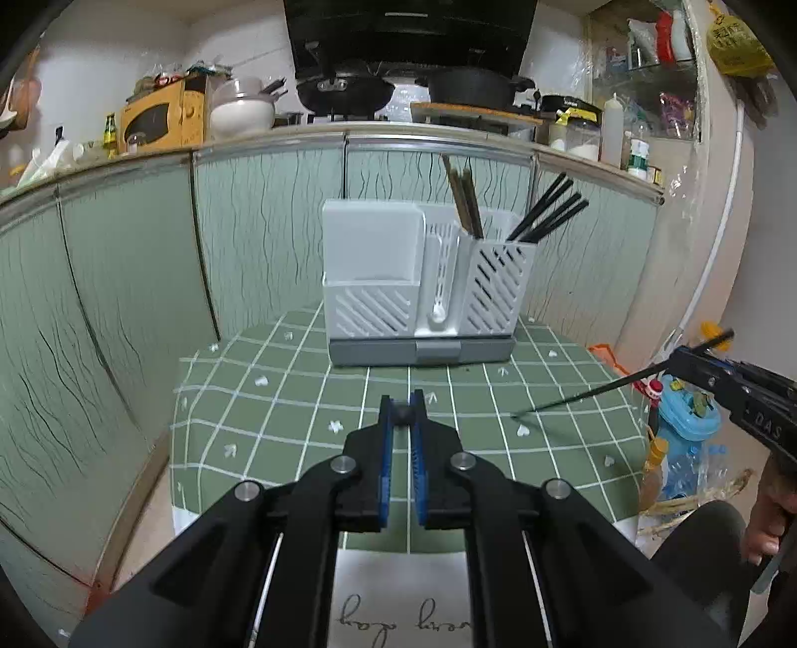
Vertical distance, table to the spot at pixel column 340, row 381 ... 0.000 meters.
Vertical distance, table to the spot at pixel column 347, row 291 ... 0.099 meters.
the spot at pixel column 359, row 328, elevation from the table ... 0.052 meters.
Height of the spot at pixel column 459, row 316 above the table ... 0.065 meters.
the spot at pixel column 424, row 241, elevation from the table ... 0.155 meters.
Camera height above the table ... 0.241 meters.
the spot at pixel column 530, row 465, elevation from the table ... 0.000 meters.
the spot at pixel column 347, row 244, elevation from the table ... 0.144 meters.
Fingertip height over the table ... 0.141 meters.
